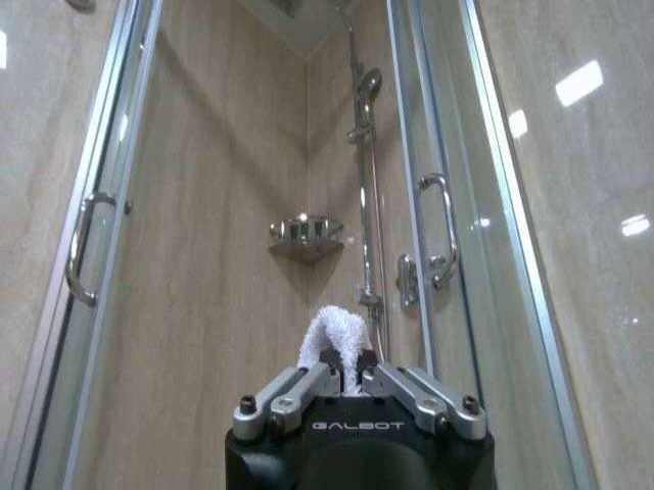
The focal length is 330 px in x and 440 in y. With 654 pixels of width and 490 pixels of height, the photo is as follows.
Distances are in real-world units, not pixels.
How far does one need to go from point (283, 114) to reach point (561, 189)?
1234 mm

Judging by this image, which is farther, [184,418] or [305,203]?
[305,203]

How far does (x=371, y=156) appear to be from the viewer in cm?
135.0

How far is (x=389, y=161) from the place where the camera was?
1301 mm

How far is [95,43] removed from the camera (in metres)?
1.113

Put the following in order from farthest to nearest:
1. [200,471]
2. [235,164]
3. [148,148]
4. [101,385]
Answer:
[235,164], [148,148], [200,471], [101,385]

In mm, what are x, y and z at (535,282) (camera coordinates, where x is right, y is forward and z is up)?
(507, 807, -57)

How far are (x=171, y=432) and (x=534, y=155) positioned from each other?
1.182 m

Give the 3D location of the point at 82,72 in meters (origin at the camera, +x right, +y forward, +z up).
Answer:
(-0.788, 1.059, 0.428)

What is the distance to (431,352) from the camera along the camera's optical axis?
48.1cm

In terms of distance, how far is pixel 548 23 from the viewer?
93.5 cm

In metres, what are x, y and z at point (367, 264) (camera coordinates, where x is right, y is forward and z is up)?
(0.144, 1.243, -0.039)

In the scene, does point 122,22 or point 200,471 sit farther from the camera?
point 122,22

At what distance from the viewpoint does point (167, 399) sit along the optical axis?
98.7 cm

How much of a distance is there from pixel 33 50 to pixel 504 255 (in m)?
1.427

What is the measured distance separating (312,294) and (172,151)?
2.283ft

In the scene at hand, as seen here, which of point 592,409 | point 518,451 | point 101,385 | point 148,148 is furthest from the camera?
point 148,148

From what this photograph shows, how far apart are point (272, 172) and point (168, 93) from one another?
0.476 m

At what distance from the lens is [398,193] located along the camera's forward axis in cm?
123.7

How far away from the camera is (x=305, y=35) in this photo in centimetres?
179.1

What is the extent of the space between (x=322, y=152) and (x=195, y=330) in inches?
34.48

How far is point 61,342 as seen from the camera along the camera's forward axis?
0.832m

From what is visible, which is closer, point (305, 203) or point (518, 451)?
point (518, 451)
